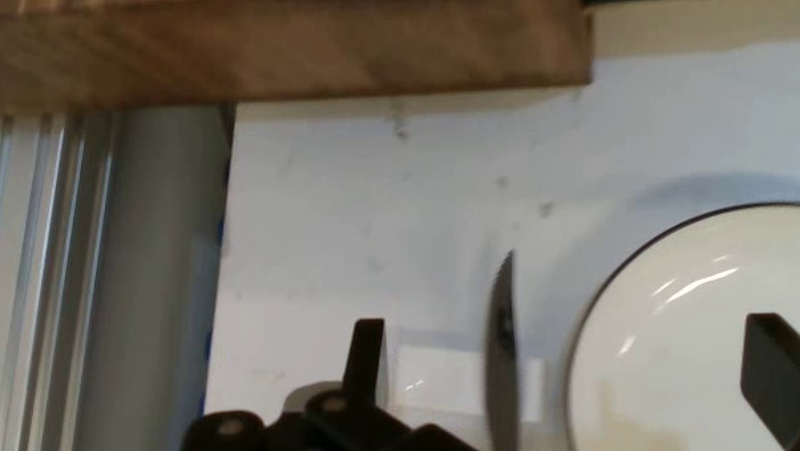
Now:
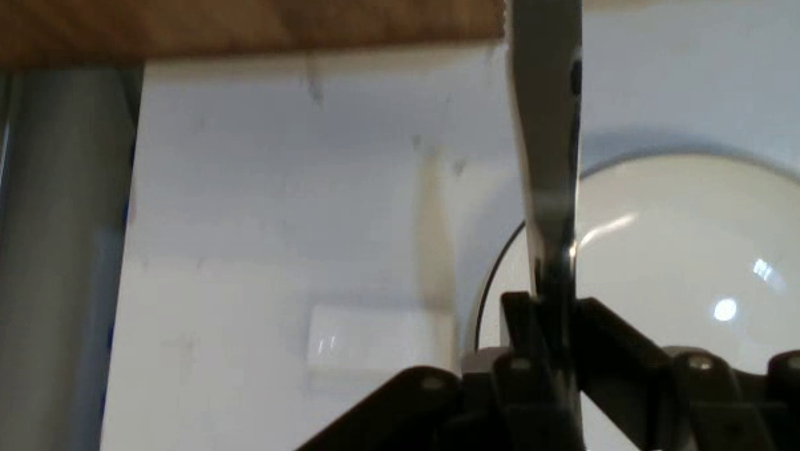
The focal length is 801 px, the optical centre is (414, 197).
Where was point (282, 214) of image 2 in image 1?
[367, 255]
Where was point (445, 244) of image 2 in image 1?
[529, 290]
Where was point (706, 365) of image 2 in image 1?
on the gripper
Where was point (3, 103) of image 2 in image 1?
[106, 134]
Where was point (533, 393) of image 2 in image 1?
on the gripper
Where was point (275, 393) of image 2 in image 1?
hidden
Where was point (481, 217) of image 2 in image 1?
[566, 264]
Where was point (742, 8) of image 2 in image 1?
out of view
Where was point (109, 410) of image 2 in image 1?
hidden
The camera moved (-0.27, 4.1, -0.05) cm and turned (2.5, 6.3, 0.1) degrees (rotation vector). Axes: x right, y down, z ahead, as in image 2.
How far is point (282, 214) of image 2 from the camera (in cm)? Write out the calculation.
Match in image 1: (367, 255)
Lens distortion: small
Without the rotation = (367, 255) rotated by (-2.5, -6.3, -0.1) degrees = (277, 291)
Parallax in y = 291 − 214 = 77 px
Pixels from centre = 291 − 197 = 94 px
Depth = (focal length × move down − pixels from centre × move ahead) ÷ parallax = (801 × 4.1 − 94 × (-0.05)) ÷ 77 = (3284.1 − (-4.7)) ÷ 77 = 3288.8 ÷ 77 = 42.7 cm
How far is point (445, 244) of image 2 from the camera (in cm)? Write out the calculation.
Match in image 1: (529, 290)
Lens distortion: small
Without the rotation = (529, 290) rotated by (-2.5, -6.3, -0.1) degrees = (441, 324)
Parallax in y = 324 − 244 = 80 px
Pixels from centre = 324 − 197 = 127 px
Depth = (focal length × move down − pixels from centre × move ahead) ÷ parallax = (801 × 4.1 − 127 × (-0.05)) ÷ 80 = (3284.1 − (-6.35)) ÷ 80 = 3290.45 ÷ 80 = 41.1 cm
